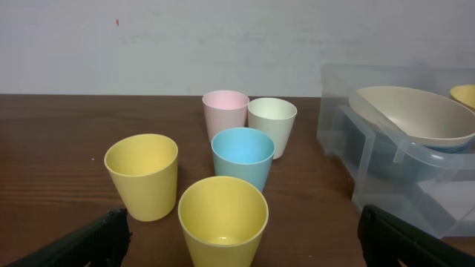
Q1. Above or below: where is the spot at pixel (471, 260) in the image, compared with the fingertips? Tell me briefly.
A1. In the image, the spot at pixel (471, 260) is below the fingertips.

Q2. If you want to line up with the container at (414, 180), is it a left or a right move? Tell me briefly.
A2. Should be right.

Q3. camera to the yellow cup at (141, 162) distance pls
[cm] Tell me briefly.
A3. About 29.4 cm.

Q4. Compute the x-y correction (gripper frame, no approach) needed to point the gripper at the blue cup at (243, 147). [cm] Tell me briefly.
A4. It's 0.5 cm right and 8.5 cm down.

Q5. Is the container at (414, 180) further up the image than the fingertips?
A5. Yes.

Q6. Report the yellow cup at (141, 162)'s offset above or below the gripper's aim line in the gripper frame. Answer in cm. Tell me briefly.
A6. Go 8.8 cm down.

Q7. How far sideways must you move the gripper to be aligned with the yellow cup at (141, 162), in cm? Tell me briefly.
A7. About 12.0 cm left.

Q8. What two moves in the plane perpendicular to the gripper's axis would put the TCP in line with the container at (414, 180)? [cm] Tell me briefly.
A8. Shift 17.7 cm right and 7.6 cm down.

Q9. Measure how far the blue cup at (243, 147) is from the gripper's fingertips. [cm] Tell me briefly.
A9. Around 22.8 cm to the blue cup at (243, 147).

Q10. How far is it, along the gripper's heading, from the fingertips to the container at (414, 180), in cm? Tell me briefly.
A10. Looks like 12.6 cm.

